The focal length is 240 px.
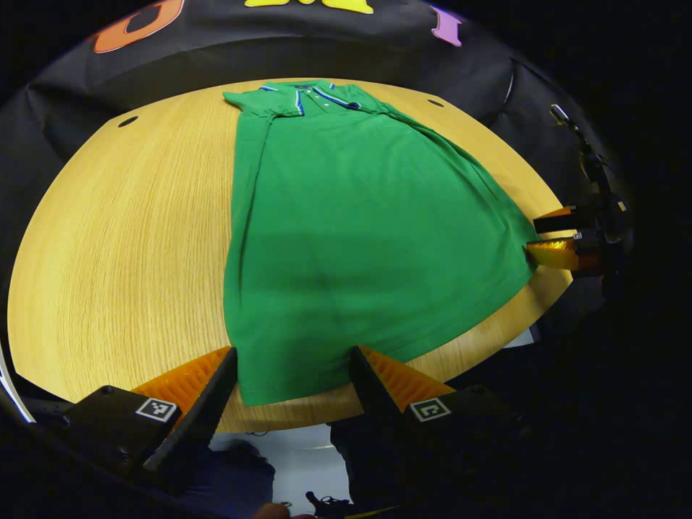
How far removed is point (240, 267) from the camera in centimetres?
15.2

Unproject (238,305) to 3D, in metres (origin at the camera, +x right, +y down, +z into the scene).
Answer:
(-0.071, 0.036, 0.140)

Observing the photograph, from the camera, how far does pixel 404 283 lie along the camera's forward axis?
173mm

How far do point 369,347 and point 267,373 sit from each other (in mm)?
71

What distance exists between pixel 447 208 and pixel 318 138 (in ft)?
0.555

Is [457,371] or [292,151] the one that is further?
[292,151]

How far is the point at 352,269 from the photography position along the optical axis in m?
0.169

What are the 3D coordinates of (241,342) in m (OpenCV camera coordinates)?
(-0.065, 0.062, 0.129)

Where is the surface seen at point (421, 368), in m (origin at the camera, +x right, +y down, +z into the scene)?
(0.062, 0.092, 0.151)

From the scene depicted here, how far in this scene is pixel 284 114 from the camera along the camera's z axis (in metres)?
0.256

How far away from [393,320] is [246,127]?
29.6cm

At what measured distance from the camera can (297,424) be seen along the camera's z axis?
0.381 ft

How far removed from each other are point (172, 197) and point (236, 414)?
22.1 centimetres

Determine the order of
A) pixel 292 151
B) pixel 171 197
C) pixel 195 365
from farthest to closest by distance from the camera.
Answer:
pixel 292 151
pixel 171 197
pixel 195 365

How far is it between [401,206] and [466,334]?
14.2cm

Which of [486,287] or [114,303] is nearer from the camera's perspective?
[114,303]

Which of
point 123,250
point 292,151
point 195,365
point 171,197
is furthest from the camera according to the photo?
point 292,151

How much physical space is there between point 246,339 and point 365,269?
0.101 meters

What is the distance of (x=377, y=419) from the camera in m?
0.088

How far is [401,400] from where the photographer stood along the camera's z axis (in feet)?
0.271

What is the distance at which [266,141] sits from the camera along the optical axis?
22.1 centimetres

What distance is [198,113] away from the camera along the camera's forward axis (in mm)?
252

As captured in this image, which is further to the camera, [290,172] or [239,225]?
[290,172]
